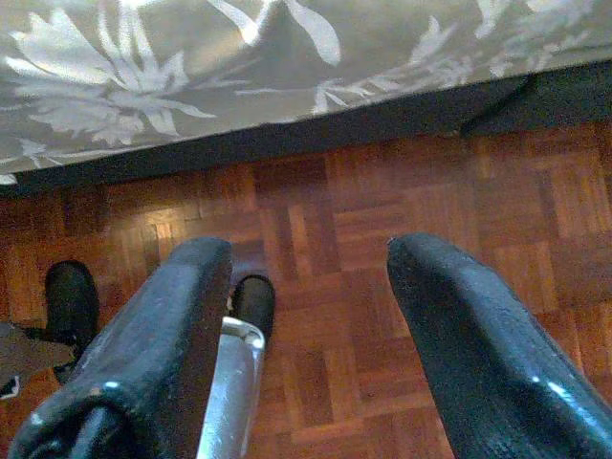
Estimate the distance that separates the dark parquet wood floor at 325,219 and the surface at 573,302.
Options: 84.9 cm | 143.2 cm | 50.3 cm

50.3 cm

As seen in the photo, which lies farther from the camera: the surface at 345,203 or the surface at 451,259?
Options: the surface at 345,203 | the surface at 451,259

the surface at 345,203

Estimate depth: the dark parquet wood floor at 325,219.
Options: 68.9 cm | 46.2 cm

68.9 cm

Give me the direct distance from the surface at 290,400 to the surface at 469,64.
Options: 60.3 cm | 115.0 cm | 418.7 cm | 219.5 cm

60.3 cm

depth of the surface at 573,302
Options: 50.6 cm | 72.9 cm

72.9 cm

